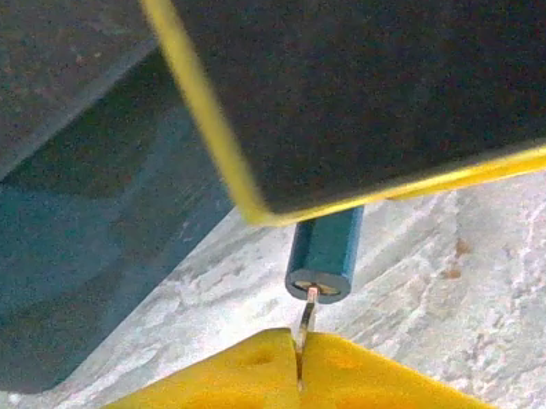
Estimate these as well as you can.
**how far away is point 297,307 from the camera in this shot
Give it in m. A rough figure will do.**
I'd say 0.14 m.

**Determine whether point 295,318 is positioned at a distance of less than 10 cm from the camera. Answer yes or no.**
No.

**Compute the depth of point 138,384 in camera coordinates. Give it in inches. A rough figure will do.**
It's about 5 in away.

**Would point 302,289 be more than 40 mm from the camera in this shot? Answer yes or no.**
Yes.

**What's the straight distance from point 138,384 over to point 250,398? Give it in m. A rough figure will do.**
It comes to 0.07 m.

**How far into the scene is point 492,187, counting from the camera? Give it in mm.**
About 145 mm from the camera.

